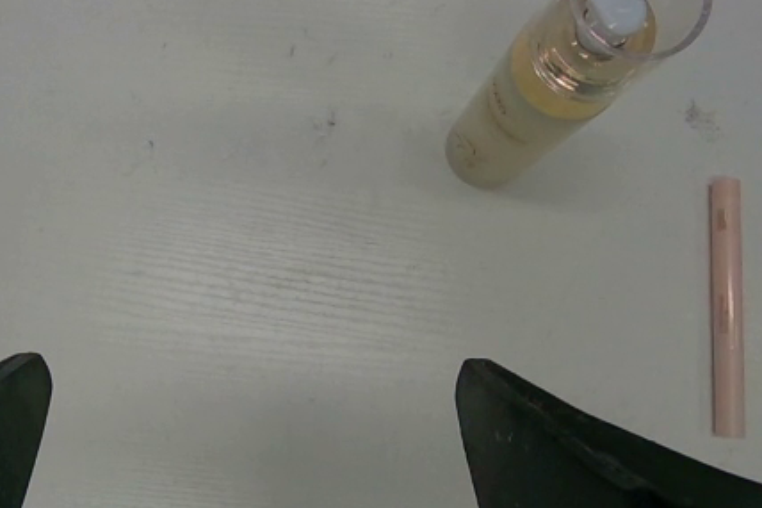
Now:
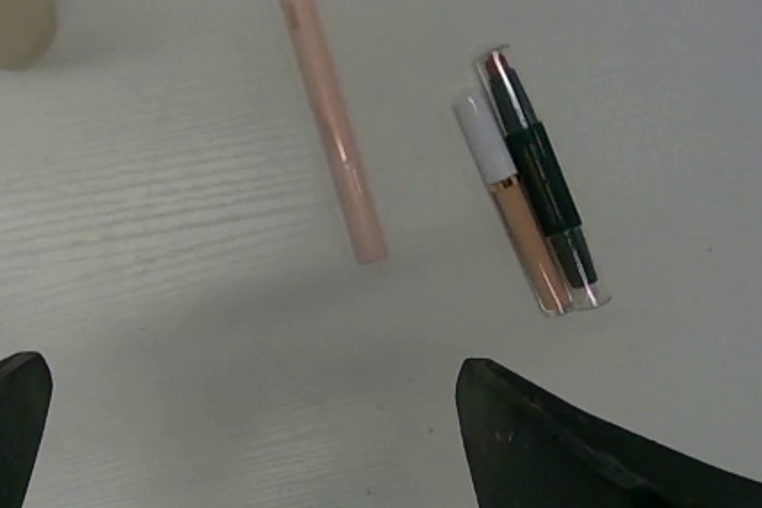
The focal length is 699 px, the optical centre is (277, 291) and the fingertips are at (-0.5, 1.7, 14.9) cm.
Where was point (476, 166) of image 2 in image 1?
out of view
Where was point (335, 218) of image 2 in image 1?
[703, 388]
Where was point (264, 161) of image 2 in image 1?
[657, 323]
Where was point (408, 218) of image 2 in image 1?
out of view
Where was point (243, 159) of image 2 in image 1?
[639, 316]
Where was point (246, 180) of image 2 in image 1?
[638, 334]
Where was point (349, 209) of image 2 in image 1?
[720, 385]
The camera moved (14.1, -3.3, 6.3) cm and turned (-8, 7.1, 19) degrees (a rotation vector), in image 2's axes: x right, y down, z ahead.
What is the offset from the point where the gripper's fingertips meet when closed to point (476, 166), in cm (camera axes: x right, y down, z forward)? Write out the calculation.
Same point in image 1: out of view, so can't triangulate
Depth by eye ≈ 30.9 cm
Right of the camera = (x - centre x) * depth / focal length = (476 - 277) * 30.9 / 699 = 8.8 cm
Down from the camera = (y - centre y) * depth / focal length = (166 - 291) * 30.9 / 699 = -5.5 cm
Offset = (right, down, depth) - fingertips = (8.8, -5.5, 30.9) - (-0.5, 1.7, 14.9) = (9.3, -7.2, 16.0) cm
Is that point where the fingertips would close? no
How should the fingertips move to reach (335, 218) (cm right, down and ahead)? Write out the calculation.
Same point in image 1: (703, 388)
Lens distortion: small
Corrected for the turn = (703, 388) rotated by (8, -7.1, -19) degrees = (587, 167)
Parallax in x = 587 - 335 = 252 px
Pixels from centre = 587 - 277 = 310 px
Depth = (focal length * move right - pixels from centre * move ahead) / parallax = (699 * 14.1 - 310 * 6.3) / 252 = (9855.9 - 1953) / 252 = 7902.9 / 252 = 31.4 cm
Right of the camera = (x - centre x) * depth / focal length = (335 - 277) * 31.4 / 699 = 2.6 cm
Down from the camera = (y - centre y) * depth / focal length = (218 - 291) * 31.4 / 699 = -3.3 cm
Offset = (right, down, depth) - fingertips = (2.6, -3.3, 31.4) - (-0.5, 1.7, 14.9) = (3.1, -5.0, 16.5) cm
Is that point where the fingertips would close? no
